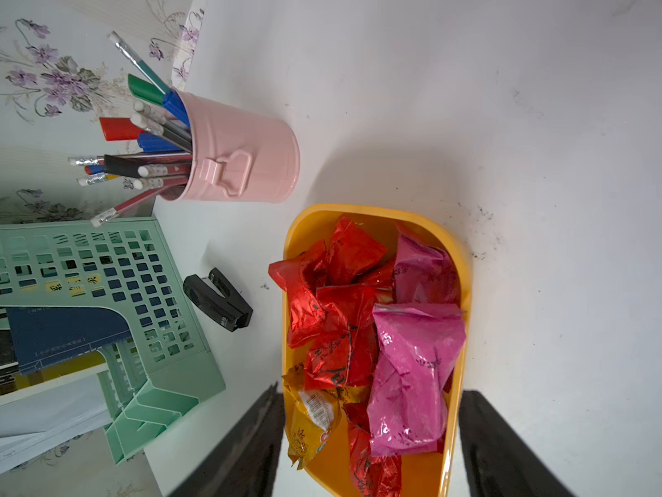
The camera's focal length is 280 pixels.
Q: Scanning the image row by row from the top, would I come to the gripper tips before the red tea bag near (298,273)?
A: No.
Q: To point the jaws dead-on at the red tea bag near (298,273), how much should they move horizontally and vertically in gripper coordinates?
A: It's 2.0 in left and 1.0 in down in the gripper's frame.
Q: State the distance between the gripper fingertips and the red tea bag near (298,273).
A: That's about 5.2 in.
